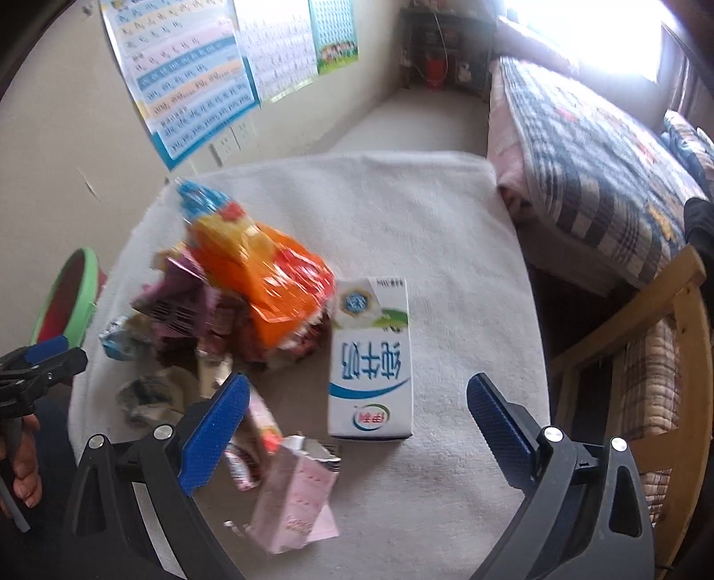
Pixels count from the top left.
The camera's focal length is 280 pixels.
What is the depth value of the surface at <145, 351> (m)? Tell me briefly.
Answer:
From the viewpoint of this photo, the surface at <145, 351> is 0.223 meters away.
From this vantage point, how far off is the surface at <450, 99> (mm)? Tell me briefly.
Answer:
Looking through the camera, the surface at <450, 99> is about 1511 millimeters away.
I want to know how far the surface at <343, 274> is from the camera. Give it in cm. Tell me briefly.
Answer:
From where the picture was taken, the surface at <343, 274> is about 24.9 centimeters away.
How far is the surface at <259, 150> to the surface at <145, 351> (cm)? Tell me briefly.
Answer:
distance from the surface at <259, 150> to the surface at <145, 351> is roughly 82.8 centimeters
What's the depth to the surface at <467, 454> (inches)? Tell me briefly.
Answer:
The distance from the camera to the surface at <467, 454> is 6.4 inches.
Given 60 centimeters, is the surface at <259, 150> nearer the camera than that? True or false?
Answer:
false
